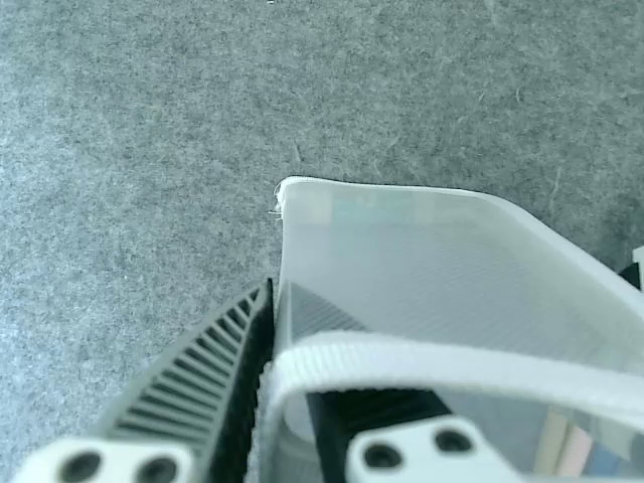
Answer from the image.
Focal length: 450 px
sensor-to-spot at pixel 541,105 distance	32 cm
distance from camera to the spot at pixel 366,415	9 cm
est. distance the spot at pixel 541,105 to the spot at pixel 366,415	30 cm
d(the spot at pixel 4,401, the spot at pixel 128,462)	26 cm
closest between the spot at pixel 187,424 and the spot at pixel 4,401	the spot at pixel 187,424
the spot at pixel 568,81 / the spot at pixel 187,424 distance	34 cm
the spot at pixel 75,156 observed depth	31 cm
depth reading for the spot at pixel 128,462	7 cm
